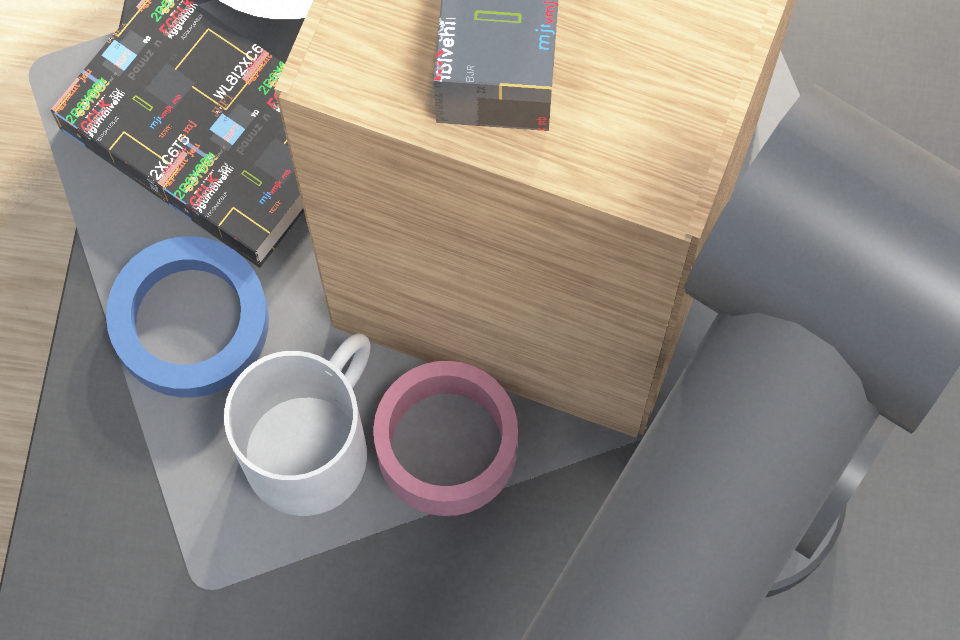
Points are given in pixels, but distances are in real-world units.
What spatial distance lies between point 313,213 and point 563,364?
0.206m

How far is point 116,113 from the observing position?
1526 millimetres

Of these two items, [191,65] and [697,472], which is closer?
[697,472]

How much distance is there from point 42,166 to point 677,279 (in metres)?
1.335

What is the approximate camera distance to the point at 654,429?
3.050 feet

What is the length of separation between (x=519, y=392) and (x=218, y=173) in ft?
0.851

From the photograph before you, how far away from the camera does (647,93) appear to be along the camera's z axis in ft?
3.667

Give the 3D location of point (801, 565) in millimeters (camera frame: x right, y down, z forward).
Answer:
(212, 162, 1432)

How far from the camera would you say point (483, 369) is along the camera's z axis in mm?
1473

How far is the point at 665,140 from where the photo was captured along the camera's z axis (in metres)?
1.110

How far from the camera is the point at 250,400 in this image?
1.442m

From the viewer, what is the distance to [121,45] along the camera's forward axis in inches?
60.68

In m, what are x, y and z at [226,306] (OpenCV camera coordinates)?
(-0.178, -0.009, 1.522)

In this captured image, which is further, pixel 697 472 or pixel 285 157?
pixel 285 157

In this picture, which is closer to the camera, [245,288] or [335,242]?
[335,242]

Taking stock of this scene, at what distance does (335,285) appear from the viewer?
4.635ft

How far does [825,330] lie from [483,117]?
27.9 cm

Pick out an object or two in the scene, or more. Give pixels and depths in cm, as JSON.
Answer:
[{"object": "book", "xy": [191, 122], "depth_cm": 152.4}]
